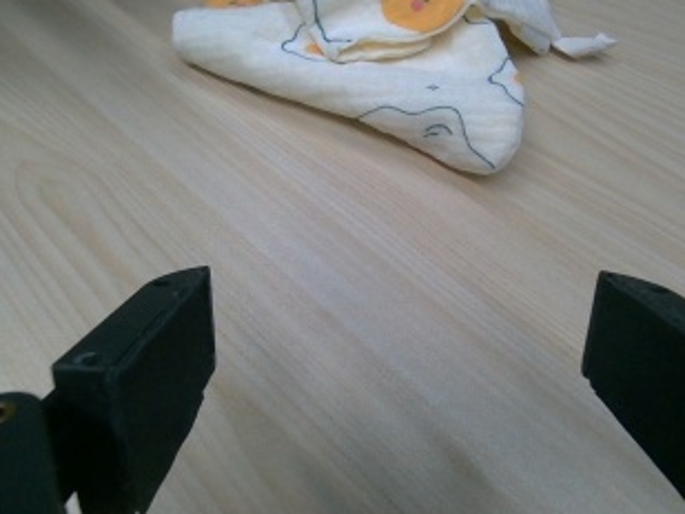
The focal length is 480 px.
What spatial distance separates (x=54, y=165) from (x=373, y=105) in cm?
12.2

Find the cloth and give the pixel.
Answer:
(404, 80)

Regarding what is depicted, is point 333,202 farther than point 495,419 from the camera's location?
Yes

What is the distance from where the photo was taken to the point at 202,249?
163 millimetres

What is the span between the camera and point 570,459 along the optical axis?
0.426 feet

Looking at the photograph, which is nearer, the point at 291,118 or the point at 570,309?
the point at 570,309

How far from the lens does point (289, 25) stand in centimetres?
20.6

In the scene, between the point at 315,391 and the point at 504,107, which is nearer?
the point at 315,391

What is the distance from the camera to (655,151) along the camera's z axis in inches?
8.17

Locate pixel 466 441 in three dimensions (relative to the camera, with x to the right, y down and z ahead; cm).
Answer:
(3.4, 5.1, 13.1)

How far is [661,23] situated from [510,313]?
234 mm

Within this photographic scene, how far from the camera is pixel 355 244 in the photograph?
168 millimetres

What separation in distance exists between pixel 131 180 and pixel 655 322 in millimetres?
169

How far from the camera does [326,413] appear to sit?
13.4 centimetres

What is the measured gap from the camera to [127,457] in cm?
6.5

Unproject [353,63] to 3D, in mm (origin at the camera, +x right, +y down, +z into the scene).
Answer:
(5, -79, 195)

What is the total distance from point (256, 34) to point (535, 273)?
0.149 meters

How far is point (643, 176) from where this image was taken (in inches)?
7.78
